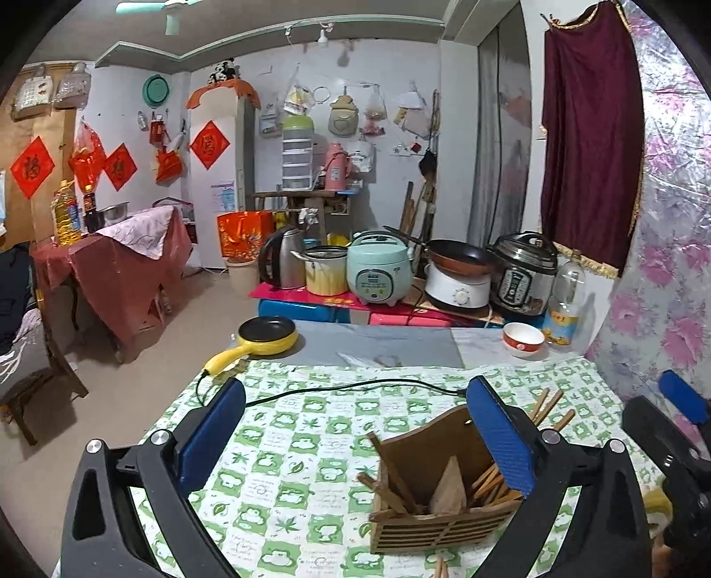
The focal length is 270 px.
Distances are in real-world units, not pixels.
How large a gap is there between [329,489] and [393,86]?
2521 millimetres

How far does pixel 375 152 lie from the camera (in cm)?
204.0

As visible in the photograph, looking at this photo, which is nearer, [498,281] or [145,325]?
[498,281]

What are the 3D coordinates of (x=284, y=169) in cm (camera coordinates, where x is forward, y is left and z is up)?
(183.9, 55.0, 101.5)

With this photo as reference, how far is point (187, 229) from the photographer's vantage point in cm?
224.6

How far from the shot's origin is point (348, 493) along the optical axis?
0.983 ft

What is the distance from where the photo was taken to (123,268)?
104.2cm

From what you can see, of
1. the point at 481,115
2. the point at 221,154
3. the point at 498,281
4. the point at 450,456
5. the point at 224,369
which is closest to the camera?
the point at 450,456

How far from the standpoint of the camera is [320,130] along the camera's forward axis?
6.428 ft

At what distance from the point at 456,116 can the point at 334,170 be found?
3.475 feet

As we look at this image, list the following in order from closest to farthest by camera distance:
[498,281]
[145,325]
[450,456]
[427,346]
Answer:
[450,456], [427,346], [498,281], [145,325]

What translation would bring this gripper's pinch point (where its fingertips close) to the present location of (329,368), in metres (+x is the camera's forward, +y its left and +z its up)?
(0.442, 0.059, -0.105)

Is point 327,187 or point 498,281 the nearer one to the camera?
point 498,281

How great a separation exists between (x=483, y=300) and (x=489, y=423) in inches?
32.21

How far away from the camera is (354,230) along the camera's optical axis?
2.347 m

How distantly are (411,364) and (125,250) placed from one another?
4.800 ft

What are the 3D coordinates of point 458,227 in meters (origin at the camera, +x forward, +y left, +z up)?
(2.076, -0.831, 0.620)

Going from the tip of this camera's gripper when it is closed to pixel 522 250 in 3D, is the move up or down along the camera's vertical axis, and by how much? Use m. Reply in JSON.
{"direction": "up", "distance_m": 0.212}

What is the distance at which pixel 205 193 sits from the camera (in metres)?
2.006

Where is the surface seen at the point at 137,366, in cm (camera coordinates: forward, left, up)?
(114.3, 123.1, -35.4)

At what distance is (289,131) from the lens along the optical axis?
5.503 feet

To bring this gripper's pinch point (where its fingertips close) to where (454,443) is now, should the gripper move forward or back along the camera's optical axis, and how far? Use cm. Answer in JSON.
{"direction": "forward", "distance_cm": 8.5}

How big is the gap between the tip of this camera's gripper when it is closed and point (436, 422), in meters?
0.121

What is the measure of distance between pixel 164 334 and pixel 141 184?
62.25 inches

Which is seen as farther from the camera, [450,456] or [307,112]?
[307,112]

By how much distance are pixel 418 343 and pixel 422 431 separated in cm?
49.5

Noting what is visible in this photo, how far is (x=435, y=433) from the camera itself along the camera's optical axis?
212 mm
